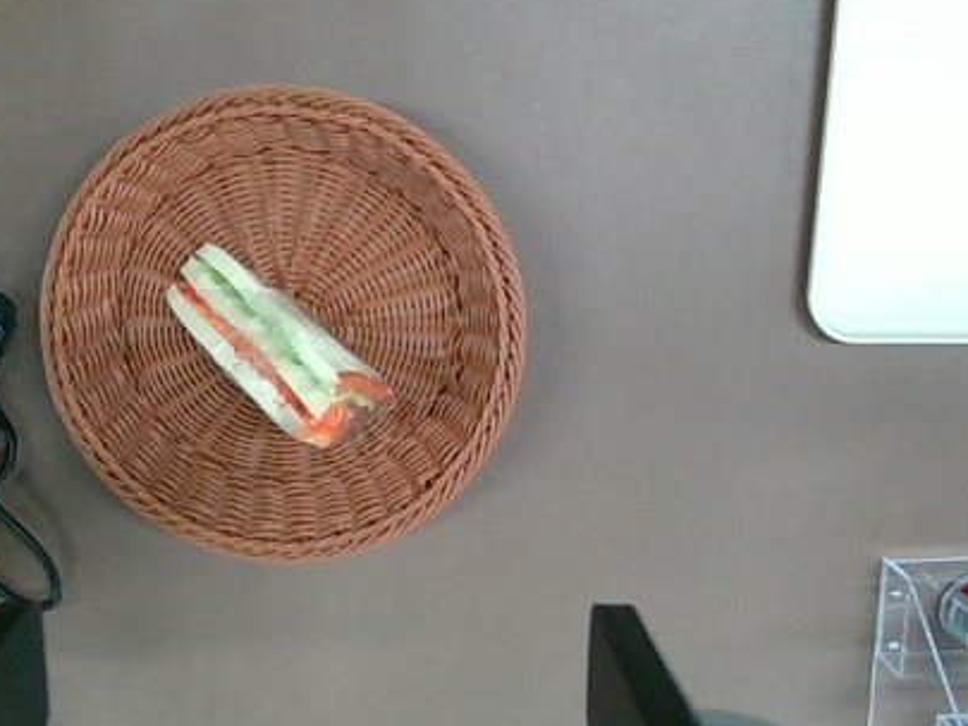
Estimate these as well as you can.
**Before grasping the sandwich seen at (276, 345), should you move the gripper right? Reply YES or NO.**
NO.

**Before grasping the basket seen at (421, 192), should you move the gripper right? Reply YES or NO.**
YES.

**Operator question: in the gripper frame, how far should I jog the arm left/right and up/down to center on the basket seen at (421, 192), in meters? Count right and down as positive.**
(0.032, -0.062)

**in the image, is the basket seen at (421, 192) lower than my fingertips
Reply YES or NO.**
NO.

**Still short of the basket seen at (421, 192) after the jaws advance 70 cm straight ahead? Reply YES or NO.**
NO.

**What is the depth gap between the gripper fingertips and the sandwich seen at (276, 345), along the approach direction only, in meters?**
0.358

